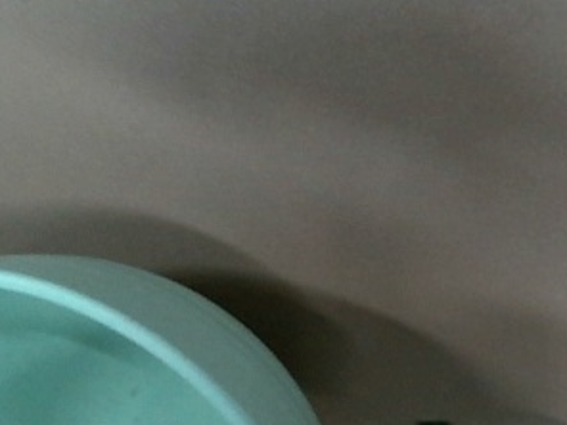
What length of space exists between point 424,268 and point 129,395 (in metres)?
0.088

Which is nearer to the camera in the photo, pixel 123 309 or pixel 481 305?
pixel 123 309

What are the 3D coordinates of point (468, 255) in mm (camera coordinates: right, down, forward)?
(42, 10, 164)

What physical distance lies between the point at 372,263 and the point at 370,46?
0.163 feet

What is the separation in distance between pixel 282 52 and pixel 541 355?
9.0cm

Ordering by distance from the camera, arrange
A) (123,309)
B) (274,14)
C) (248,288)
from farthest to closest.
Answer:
(248,288) → (274,14) → (123,309)

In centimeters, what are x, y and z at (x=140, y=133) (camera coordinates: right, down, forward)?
(-3.4, -1.9, 18.5)

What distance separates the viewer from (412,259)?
169 millimetres

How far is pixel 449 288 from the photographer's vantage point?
0.168 m

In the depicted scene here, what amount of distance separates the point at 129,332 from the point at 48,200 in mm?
70

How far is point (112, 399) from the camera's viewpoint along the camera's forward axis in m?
0.207

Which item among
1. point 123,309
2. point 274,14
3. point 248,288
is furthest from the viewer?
point 248,288

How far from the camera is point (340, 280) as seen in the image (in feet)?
0.582

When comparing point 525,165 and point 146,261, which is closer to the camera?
point 525,165

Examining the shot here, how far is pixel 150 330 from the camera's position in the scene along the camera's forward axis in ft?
0.468

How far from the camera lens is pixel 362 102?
0.538ft

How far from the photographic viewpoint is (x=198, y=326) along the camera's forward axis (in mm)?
153

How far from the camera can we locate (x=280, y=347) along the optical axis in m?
0.188

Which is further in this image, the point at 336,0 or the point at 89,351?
the point at 89,351

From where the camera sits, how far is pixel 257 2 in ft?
0.546

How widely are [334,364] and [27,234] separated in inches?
3.42

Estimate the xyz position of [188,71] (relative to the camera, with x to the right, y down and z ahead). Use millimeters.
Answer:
(-21, -33, 177)

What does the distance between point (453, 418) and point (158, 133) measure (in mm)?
99
